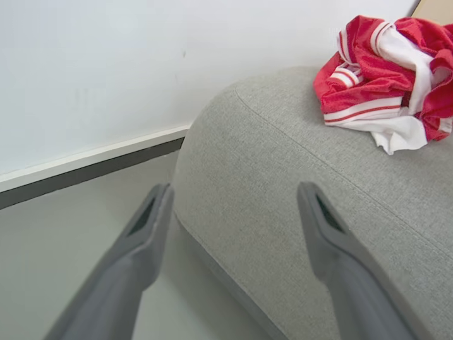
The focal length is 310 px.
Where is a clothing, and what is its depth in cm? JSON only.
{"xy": [405, 78], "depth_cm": 34.6}
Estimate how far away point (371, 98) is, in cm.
35.2
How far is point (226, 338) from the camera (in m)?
0.48
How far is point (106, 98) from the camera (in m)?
0.55
